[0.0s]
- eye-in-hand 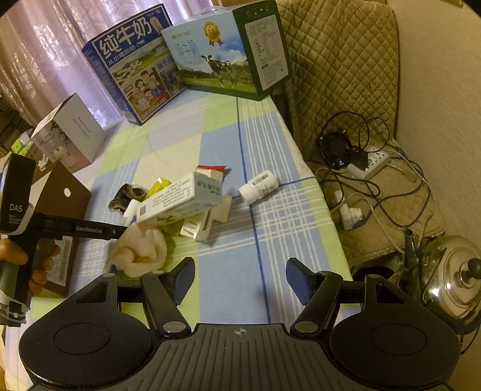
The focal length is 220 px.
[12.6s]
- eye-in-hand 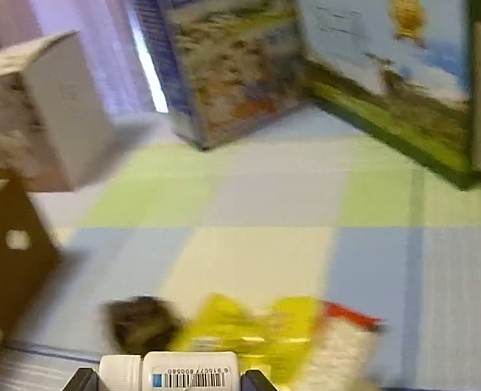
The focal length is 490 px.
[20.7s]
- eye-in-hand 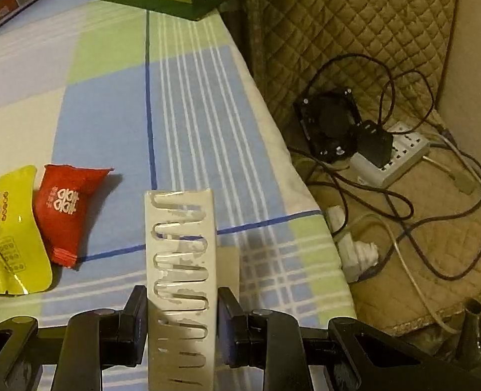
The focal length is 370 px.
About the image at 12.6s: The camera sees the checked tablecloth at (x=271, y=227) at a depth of forty-eight centimetres.
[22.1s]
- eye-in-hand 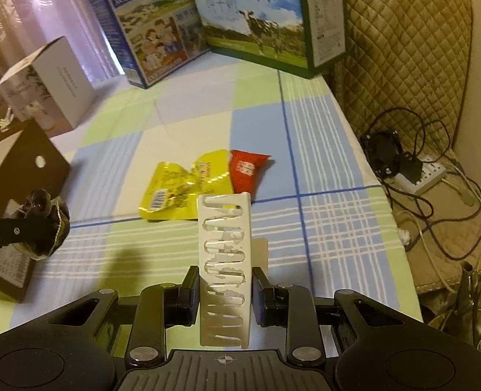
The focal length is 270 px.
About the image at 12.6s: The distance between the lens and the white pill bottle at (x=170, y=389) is twelve centimetres.
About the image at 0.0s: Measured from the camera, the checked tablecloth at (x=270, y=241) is twenty-six centimetres away.
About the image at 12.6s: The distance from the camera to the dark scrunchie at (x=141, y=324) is thirty-six centimetres.
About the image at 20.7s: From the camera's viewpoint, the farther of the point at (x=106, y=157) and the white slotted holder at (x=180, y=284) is the point at (x=106, y=157).
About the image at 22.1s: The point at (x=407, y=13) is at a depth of forty-three centimetres.
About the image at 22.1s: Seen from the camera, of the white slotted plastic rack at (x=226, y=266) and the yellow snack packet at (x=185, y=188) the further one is the yellow snack packet.
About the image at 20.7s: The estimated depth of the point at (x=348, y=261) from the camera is forty-nine centimetres.
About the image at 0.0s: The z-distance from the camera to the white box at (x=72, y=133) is forty-four centimetres.
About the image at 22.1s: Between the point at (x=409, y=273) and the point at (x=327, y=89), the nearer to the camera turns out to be the point at (x=409, y=273).
